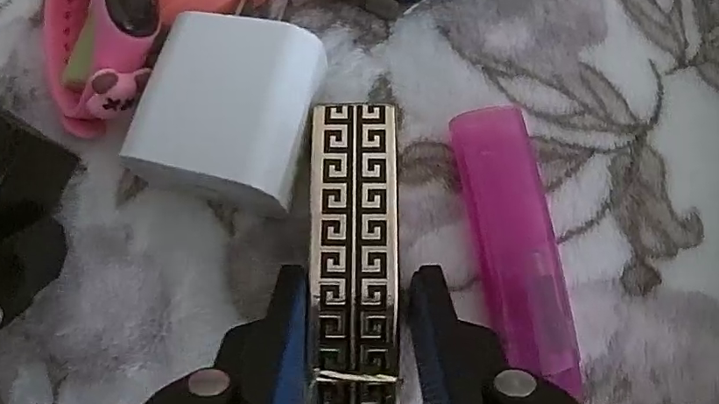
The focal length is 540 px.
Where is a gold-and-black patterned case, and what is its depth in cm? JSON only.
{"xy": [354, 223], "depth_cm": 11.9}
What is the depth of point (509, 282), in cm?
11.6
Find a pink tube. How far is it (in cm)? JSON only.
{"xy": [511, 241], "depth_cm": 12.0}
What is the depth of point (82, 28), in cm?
15.2
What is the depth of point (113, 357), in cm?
12.5
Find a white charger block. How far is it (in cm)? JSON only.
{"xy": [231, 127], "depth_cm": 11.8}
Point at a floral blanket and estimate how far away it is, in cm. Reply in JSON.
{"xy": [608, 66], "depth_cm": 14.2}
